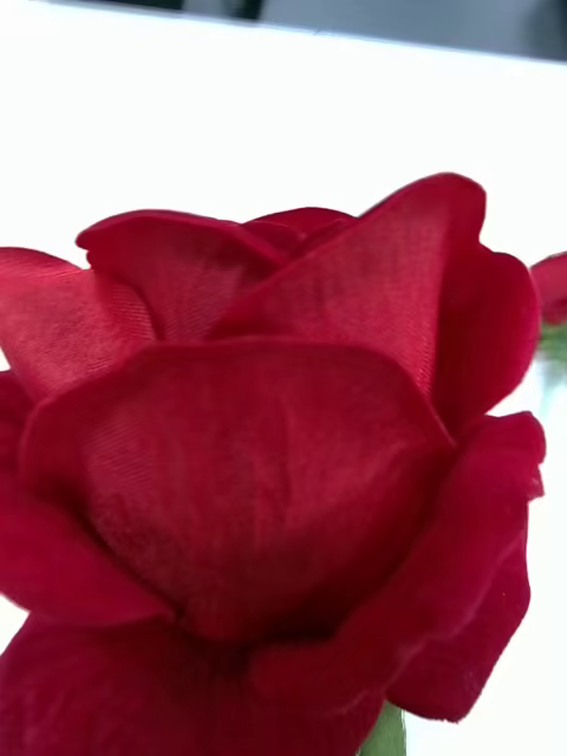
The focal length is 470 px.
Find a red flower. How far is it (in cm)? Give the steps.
Pixel: (549, 279)
Opposite edges: (549, 258), (549, 323)
Size in pixels = 323 - 258 = 65 px
Real size: about 5.0 cm
Distance from the camera = focal length * real size / size in pixels = 470 * 5.0 / 65 = 36.2 cm
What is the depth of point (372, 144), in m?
0.373
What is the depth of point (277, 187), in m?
0.336
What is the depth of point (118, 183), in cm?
30.0
